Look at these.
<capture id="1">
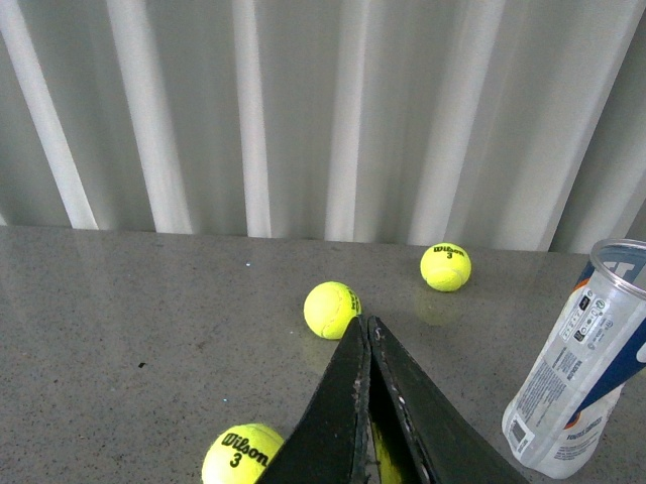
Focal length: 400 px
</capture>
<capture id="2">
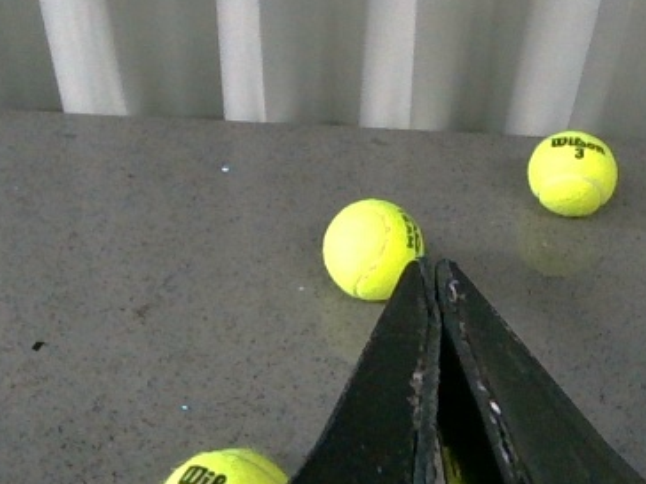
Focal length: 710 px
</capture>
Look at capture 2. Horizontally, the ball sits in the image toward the right.
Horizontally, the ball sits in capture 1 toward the right.
